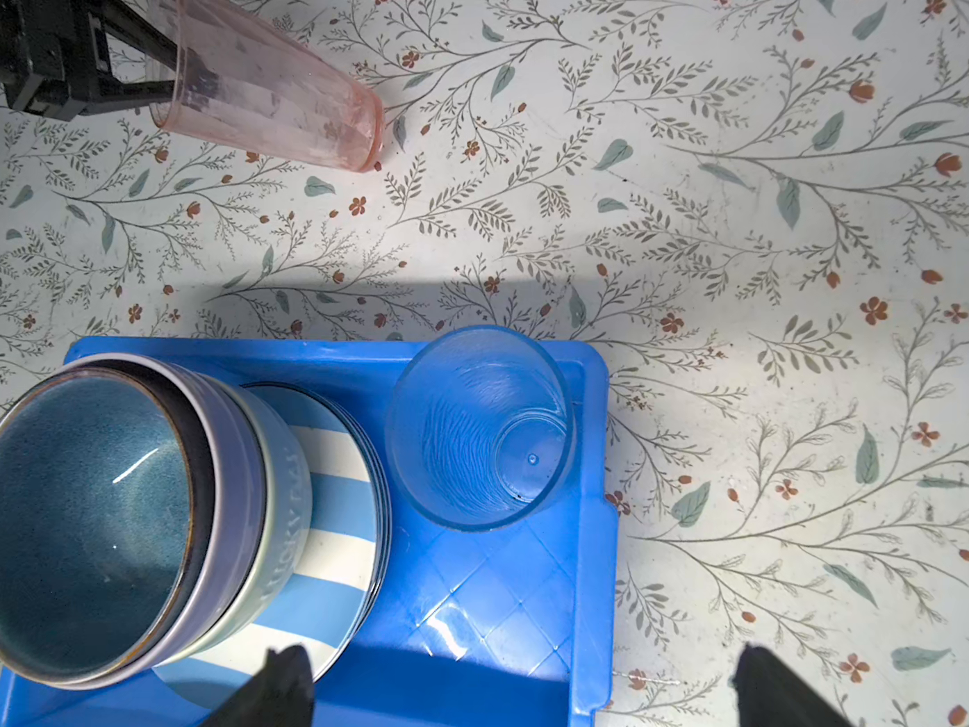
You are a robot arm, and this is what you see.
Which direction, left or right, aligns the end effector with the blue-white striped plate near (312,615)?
left

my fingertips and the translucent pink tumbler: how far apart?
~0.357 m

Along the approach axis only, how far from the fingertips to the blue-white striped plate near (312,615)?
~0.156 m

